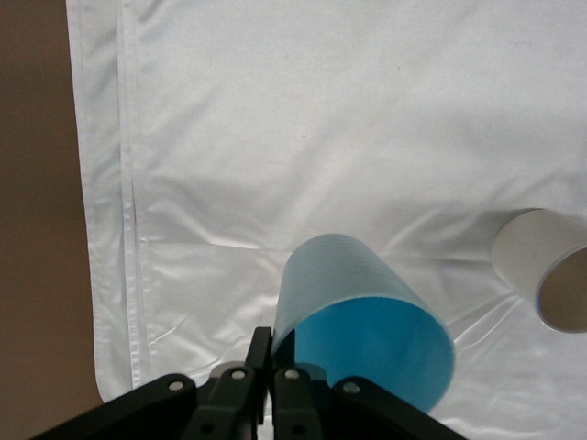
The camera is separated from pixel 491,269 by 39 cm.
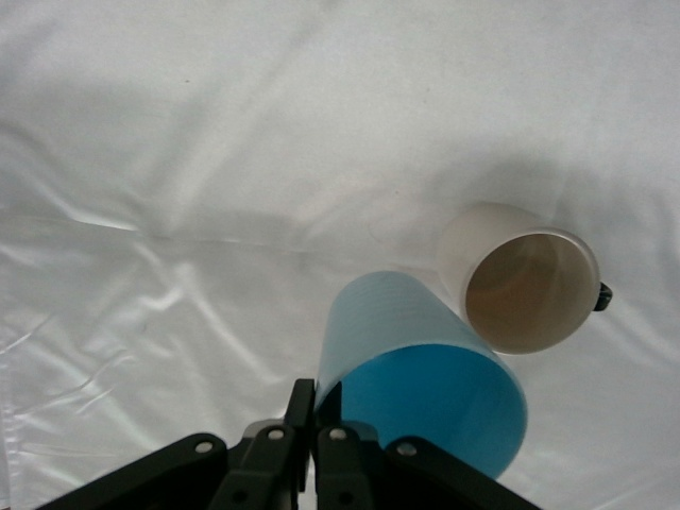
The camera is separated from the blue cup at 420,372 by 21 cm.
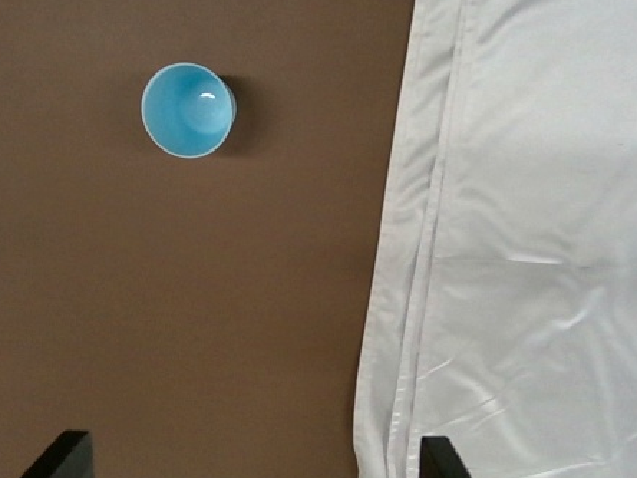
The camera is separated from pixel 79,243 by 57 cm.
